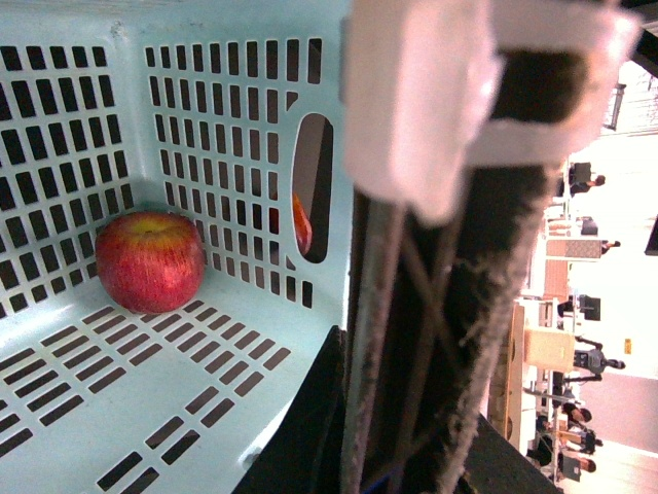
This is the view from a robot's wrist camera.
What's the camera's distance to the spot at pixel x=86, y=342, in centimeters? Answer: ~29.5 cm
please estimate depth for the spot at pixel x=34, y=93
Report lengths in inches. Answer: ~9.9 in
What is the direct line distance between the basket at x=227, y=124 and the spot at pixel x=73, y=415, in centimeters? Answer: ~20.6 cm
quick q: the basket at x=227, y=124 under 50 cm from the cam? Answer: yes
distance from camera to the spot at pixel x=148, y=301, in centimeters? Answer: ~29.7 cm
